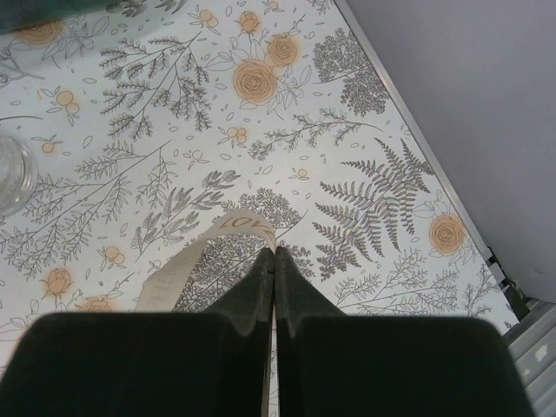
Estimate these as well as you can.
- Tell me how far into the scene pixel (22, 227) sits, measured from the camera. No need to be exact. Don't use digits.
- Twenty-six centimetres.
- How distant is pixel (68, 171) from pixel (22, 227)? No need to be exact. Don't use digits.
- Five centimetres.
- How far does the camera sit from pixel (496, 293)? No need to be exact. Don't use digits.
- Thirty-five centimetres.
